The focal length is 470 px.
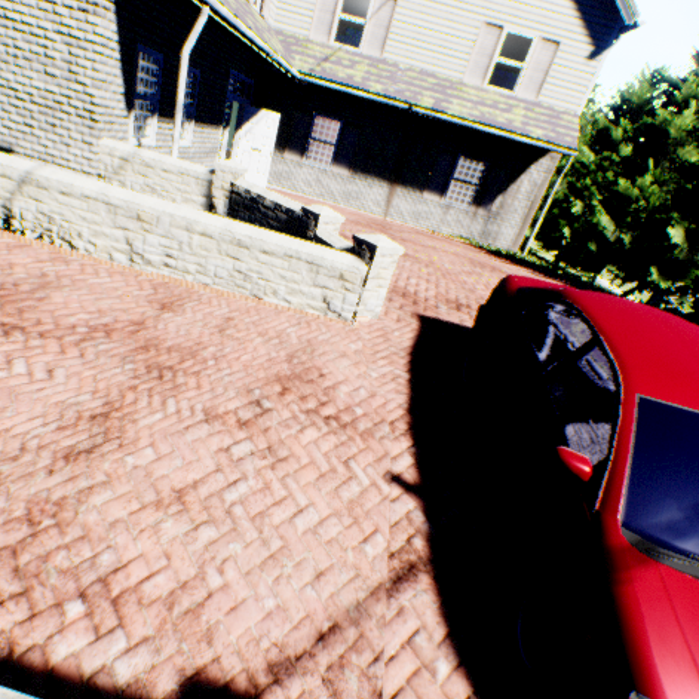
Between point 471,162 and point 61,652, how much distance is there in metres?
21.4

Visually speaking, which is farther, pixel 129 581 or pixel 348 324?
pixel 348 324

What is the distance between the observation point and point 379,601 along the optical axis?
315cm

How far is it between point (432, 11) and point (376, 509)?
16.4 metres

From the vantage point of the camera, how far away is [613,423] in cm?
330

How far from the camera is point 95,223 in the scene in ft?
18.3

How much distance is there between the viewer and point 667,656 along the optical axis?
2419 mm

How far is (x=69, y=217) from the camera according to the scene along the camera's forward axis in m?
5.58

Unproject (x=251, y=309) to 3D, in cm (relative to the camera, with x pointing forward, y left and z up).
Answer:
(567, 121, 47)

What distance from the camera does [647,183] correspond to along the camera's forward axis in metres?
23.2

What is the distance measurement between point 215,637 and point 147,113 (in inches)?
388

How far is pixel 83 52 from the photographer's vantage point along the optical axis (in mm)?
7194

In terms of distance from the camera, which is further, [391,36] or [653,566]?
[391,36]

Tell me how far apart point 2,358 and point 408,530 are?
12.1 feet

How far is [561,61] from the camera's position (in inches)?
616

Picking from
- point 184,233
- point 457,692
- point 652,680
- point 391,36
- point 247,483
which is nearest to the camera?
point 652,680

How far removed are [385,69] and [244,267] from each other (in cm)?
1279

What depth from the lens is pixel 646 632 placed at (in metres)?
2.48

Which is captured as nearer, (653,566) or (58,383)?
(653,566)

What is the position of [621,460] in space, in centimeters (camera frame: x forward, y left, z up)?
(311, -167, -71)

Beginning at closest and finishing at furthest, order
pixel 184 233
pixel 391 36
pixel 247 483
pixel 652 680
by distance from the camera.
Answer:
1. pixel 652 680
2. pixel 247 483
3. pixel 184 233
4. pixel 391 36

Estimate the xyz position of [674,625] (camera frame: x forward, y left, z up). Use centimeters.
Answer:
(253, -165, -143)

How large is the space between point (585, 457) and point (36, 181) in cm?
630
